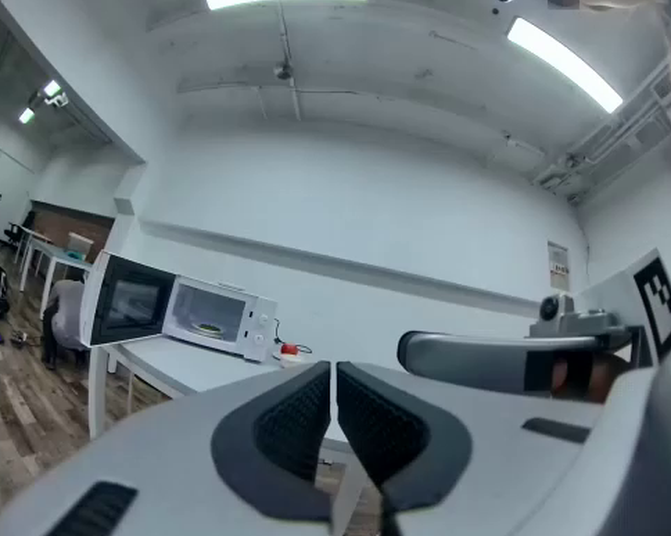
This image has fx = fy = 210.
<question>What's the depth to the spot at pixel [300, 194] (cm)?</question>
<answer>191 cm.</answer>
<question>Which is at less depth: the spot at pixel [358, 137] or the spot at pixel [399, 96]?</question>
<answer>The spot at pixel [399, 96].</answer>
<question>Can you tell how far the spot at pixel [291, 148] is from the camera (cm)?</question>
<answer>203 cm.</answer>
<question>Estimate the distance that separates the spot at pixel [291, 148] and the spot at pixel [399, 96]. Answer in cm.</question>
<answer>124 cm.</answer>
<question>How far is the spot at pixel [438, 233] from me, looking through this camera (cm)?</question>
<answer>185 cm.</answer>
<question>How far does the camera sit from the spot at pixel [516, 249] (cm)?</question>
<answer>183 cm.</answer>
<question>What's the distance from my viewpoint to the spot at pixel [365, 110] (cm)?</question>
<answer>192 cm.</answer>
